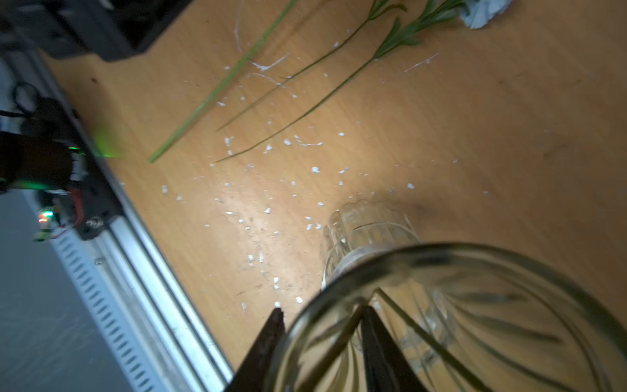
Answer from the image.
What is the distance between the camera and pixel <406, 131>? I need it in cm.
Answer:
26.4 centimetres
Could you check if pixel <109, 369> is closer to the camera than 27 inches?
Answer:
yes
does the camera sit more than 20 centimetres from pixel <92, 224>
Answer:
yes
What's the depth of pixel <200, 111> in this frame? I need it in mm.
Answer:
299 millimetres
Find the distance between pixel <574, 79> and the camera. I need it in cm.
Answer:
24.3 centimetres
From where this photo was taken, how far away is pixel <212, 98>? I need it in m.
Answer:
0.297 metres
